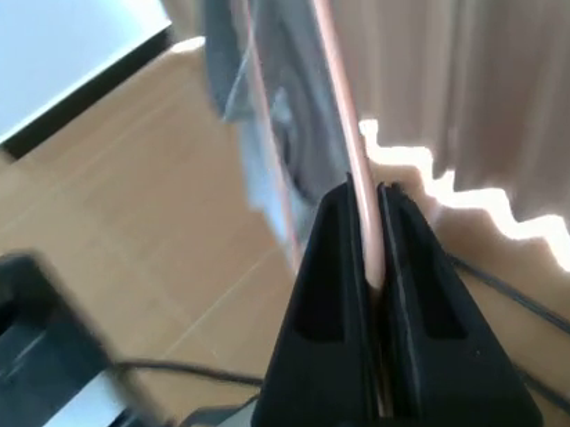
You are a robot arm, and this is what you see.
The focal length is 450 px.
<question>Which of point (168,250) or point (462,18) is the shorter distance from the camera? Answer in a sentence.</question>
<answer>Of point (168,250) and point (462,18), the lower depth value goes to point (462,18).</answer>
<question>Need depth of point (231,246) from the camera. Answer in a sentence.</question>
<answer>Point (231,246) is at a depth of 1.40 m.</answer>
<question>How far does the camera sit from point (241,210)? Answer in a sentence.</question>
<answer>Point (241,210) lies at roughly 1.46 m from the camera.</answer>
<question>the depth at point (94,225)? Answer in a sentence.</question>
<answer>From the viewpoint of this photo, point (94,225) is 1.62 m away.</answer>
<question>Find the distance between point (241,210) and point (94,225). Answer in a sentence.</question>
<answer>From point (241,210) to point (94,225) it is 0.54 m.</answer>
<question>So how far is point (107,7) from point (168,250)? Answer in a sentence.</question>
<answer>Between point (107,7) and point (168,250), the distance is 0.98 m.</answer>
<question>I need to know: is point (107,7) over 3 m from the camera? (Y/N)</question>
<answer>N</answer>
